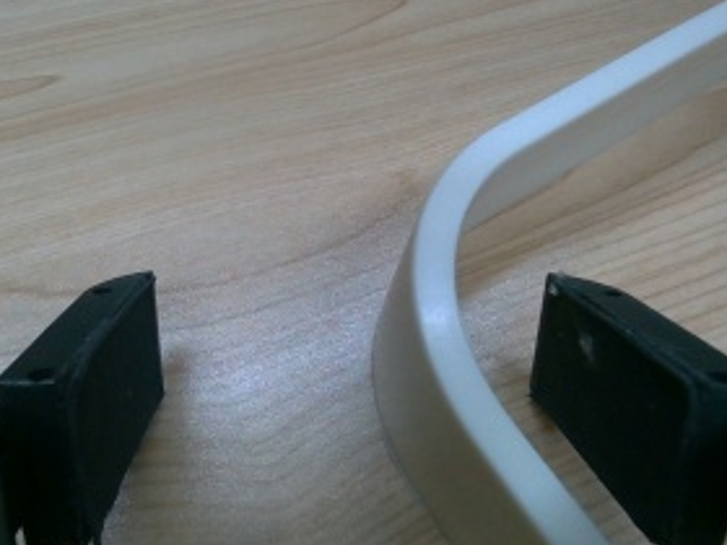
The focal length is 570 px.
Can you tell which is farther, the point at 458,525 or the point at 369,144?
the point at 369,144

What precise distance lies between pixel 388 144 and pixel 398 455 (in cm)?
7.3

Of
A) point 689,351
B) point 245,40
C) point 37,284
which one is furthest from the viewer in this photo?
point 245,40

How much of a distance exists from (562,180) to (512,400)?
0.195ft

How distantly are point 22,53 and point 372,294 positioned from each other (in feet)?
0.375

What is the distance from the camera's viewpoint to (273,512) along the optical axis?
92 mm

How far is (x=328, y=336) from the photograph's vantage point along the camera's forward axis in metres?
0.109

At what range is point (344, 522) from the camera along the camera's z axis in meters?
0.093

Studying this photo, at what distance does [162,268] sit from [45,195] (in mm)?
34

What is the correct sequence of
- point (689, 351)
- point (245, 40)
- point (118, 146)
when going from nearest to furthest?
1. point (689, 351)
2. point (118, 146)
3. point (245, 40)

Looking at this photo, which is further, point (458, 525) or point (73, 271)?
point (73, 271)

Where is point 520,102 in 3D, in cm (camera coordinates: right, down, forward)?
(3.9, -4.3, 14.8)

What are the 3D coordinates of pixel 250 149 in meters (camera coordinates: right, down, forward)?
(-0.027, -0.029, 0.131)

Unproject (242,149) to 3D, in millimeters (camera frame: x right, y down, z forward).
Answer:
(-29, -29, 131)

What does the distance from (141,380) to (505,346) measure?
0.068 metres

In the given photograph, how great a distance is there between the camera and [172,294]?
110 millimetres

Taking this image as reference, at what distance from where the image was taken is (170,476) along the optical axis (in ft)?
0.304

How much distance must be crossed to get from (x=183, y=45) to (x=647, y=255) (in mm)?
124

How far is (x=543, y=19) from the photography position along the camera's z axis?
0.544ft

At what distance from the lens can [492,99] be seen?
147 mm

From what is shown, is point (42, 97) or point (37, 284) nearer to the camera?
point (37, 284)

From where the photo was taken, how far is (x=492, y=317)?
0.116 metres

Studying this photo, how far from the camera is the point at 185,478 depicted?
0.093 metres
